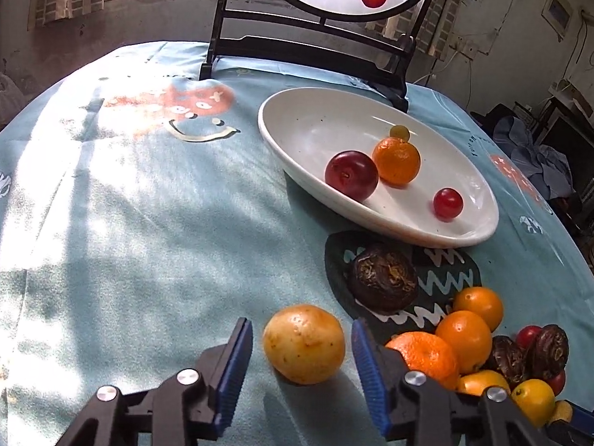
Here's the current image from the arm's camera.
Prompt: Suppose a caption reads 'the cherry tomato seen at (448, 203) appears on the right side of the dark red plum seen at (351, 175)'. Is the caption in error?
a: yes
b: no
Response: b: no

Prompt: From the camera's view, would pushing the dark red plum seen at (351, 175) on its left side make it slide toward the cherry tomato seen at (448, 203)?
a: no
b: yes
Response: b: yes

